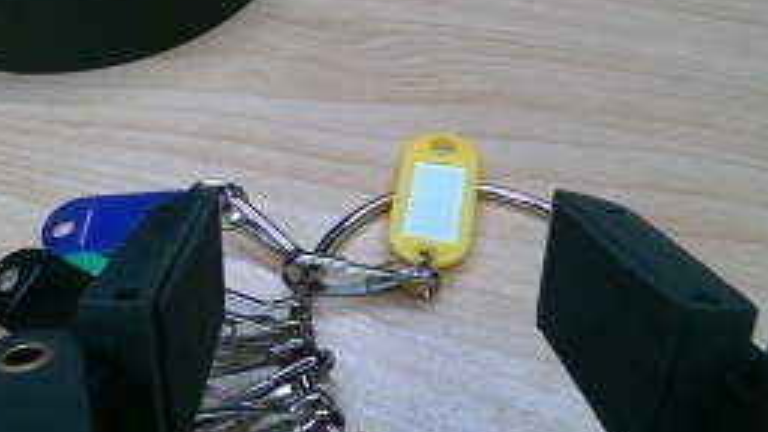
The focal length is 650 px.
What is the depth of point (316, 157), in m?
0.20
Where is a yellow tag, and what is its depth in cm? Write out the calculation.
Position in the image: (439, 178)
Endpoints: (396, 194), (476, 203)
Size in the image = sqrt((476 - 396)**2 + (203 - 194)**2) = 81 px
True size ~ 2.1 cm
Distance from the camera = focal length * true size / size in the image = 650 * 2.1 / 81 = 16.9 cm
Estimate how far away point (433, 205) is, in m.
0.17
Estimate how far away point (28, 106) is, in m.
0.22
